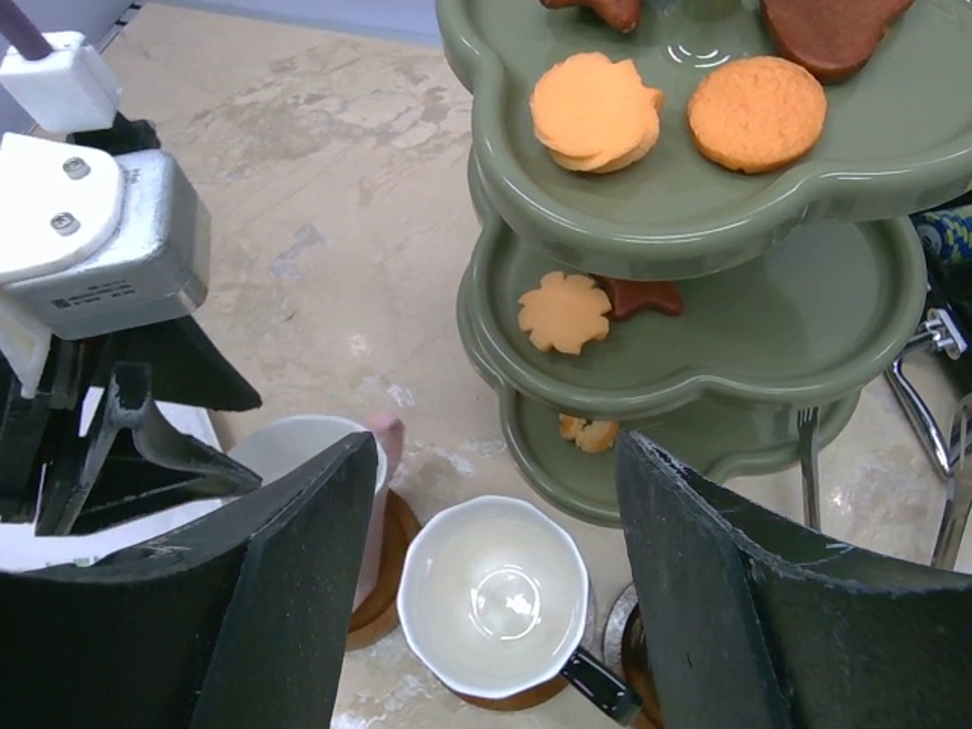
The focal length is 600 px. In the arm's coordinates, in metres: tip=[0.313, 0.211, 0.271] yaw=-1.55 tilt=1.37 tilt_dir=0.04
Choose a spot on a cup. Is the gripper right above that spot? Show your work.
Cup: at (494, 577)
Going straight down, the gripper lands at: (531, 559)
Gap right in the picture ~ -0.017 m
Gap up in the picture ~ -0.007 m
Picture right, in the arm's axes = (cos(yaw), sin(yaw)) = (cos(-1.55), sin(-1.55)) = (0.021, -1.000)
Picture up, in the arm's axes = (-sin(yaw), cos(yaw)) = (1.000, 0.021)
Move = gap right * picture right + gap up * picture up = -0.017 * (0.021, -1.000) + (-0.007) * (1.000, 0.021) = (-0.007, 0.017) m
New position = tip + move = (0.313, 0.211) + (-0.007, 0.017) = (0.306, 0.228) m
Length of the move = sqrt((-0.007)**2 + 0.017**2) = 0.018 m
Lined up (within 0.02 m)? 0.018 < 0.02, so yes
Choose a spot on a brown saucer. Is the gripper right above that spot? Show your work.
Brown saucer: at (375, 615)
Going straight down, the gripper lands at: (531, 559)
Gap right in the picture ~ -0.100 m
Gap up in the picture ~ -0.014 m
Picture right, in the arm's axes = (cos(yaw), sin(yaw)) = (cos(-1.55), sin(-1.55)) = (0.021, -1.000)
Picture up, in the arm's axes = (-sin(yaw), cos(yaw)) = (1.000, 0.021)
Move = gap right * picture right + gap up * picture up = -0.100 * (0.021, -1.000) + (-0.014) * (1.000, 0.021) = (-0.016, 0.100) m
New position = tip + move = (0.313, 0.211) + (-0.016, 0.100) = (0.297, 0.311) m
Length of the move = sqrt((-0.016)**2 + 0.100**2) = 0.101 m
Lined up (within 0.02 m)? 0.101 >= 0.02, so no
